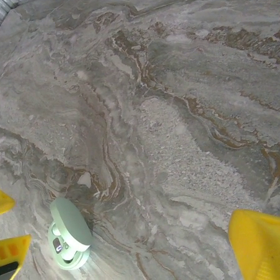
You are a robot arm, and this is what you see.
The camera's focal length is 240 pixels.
> gripper has to go right for the case near 69,235? Answer yes or no.
No.
> How deep is the case near 69,235 relative to the fingertips, in the gripper's pointing direction?
9.1 cm.
> I'm the arm. In my wrist camera, how far is the case near 69,235 above or below where I'm pointing?
Down: 11.0 cm.
